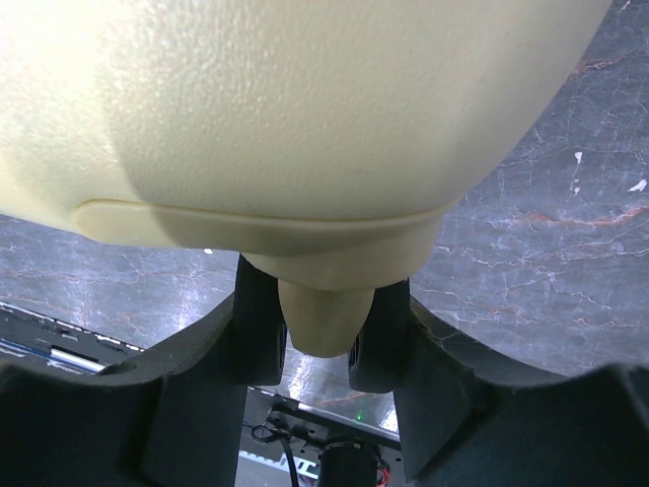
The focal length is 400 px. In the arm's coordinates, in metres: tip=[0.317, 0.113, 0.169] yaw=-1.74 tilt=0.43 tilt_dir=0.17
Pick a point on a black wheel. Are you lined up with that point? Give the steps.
Black wheel: at (258, 327)
Where the gripper would land: (353, 167)
Gap right in the picture ≈ -0.010 m
Gap up in the picture ≈ 0.013 m, after correcting for the viewing angle (in raw pixels, the point is below the landing spot)
Picture right, in the arm's axes = (cos(yaw), sin(yaw)) = (cos(-1.74), sin(-1.74)) = (-0.168, -0.986)
Picture up, in the arm's axes = (-sin(yaw), cos(yaw)) = (0.986, -0.168)
Move = gap right × picture right + gap up × picture up = -0.010 × (-0.168, -0.986) + 0.013 × (0.986, -0.168) = (0.014, 0.008) m
Goal = tip + move = (0.317, 0.113) + (0.014, 0.008) = (0.331, 0.121) m
Distance to move = √(0.014² + 0.008²) = 0.016 m
Lined up (within 0.02 m)? 0.016 < 0.02, so yes
